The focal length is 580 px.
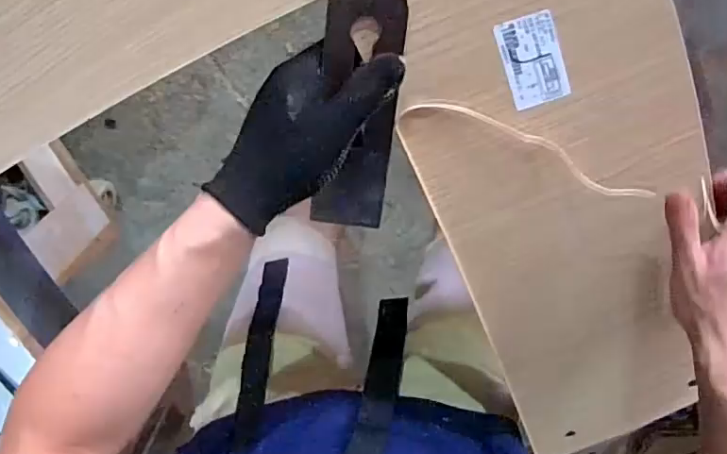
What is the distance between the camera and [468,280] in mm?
433

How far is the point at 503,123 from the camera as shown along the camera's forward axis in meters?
0.378

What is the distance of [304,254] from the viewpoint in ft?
2.473

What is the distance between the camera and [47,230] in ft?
3.335

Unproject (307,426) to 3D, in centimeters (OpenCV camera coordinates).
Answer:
(-4.8, 17.9, 50.0)

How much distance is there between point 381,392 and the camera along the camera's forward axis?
1.821 ft

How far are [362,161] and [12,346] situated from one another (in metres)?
0.412

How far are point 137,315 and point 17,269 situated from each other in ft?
1.013

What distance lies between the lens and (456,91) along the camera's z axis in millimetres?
371

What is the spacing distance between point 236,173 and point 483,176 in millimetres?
166

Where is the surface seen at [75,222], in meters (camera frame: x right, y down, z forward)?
(-0.565, 0.000, 1.048)

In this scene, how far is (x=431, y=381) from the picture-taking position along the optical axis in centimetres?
57.7

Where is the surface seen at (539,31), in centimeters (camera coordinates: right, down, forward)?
(11.6, -12.4, 35.0)

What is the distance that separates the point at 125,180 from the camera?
4.279 feet

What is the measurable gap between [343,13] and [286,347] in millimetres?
385

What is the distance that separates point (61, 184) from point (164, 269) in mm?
823

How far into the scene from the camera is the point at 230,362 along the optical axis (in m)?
0.606
